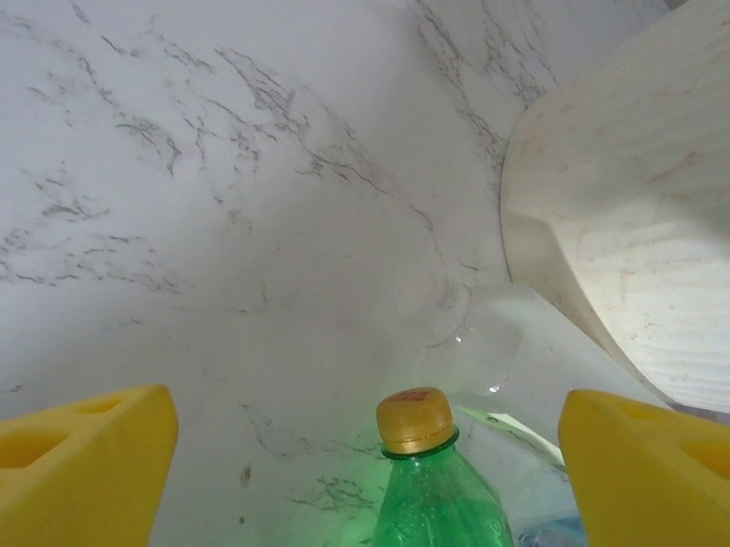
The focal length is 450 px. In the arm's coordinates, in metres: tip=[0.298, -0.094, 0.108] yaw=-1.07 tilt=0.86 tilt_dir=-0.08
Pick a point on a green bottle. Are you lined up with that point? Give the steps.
Green bottle: pixel (439, 506)
Where the gripper would land if lowered vertically: (235, 379)
Error right in the image ≈ 0.067 m
Error up in the image ≈ -0.046 m
Image right, in the arm's axes = (cos(yaw), sin(yaw)) = (cos(-1.07), sin(-1.07)) = (0.480, -0.877)
Image up, in the arm's axes = (-sin(yaw), cos(yaw)) = (0.877, 0.480)
Move = error right * image right + error up * image up = 0.067 * (0.480, -0.877) + (-0.046) * (0.877, 0.480) = (-0.008, -0.081) m
Target = tip + move = (0.298, -0.094) + (-0.008, -0.081) = (0.290, -0.175) m
Distance to move = sqrt((-0.008)^2 + (-0.081)^2) = 0.081 m
Lined up (within 0.02 m)? 0.081 >= 0.02, so no
